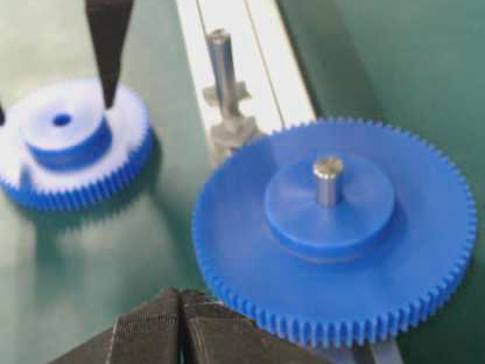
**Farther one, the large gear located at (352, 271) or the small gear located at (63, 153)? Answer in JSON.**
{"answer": "small gear"}

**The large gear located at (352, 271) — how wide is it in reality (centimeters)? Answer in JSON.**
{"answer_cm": 12.8}

